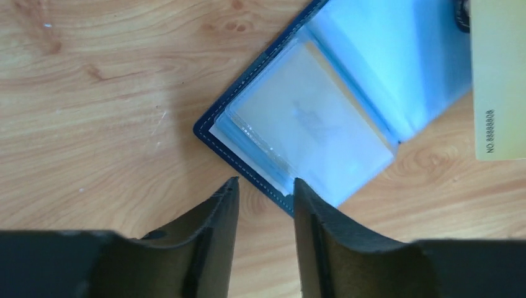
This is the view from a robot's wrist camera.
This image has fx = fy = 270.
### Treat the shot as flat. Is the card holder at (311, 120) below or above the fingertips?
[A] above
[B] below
A

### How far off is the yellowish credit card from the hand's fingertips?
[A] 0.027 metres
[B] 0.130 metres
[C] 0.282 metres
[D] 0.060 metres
B

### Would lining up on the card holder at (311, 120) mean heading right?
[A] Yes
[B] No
A

